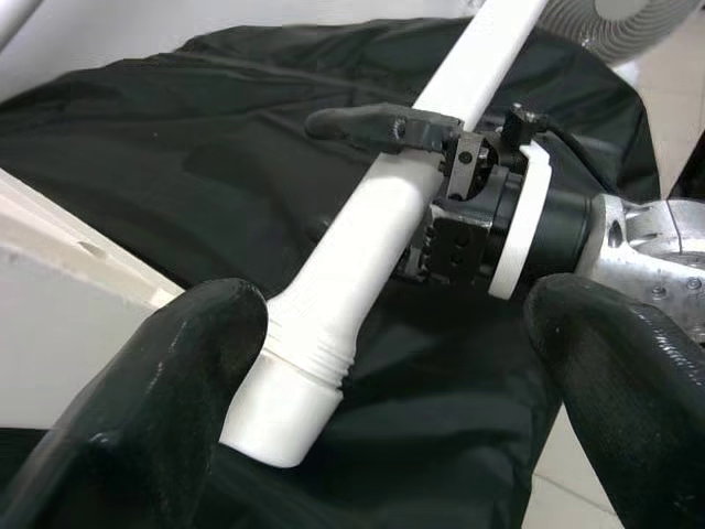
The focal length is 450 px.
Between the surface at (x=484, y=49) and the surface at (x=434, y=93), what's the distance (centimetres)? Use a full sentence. A straight line from the surface at (x=484, y=49) to the surface at (x=434, y=93) would be 4.0 centimetres long.
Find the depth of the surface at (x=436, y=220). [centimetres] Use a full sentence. The estimated depth of the surface at (x=436, y=220) from the camera is 18.6 centimetres.
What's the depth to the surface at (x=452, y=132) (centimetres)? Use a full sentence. The distance from the camera to the surface at (x=452, y=132) is 18.2 centimetres.
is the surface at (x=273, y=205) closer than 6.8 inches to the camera No.
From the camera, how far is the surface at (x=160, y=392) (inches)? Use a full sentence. The distance from the camera to the surface at (x=160, y=392) is 2.4 inches.
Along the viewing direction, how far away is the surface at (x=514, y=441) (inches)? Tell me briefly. The depth of the surface at (x=514, y=441) is 8.0 inches.
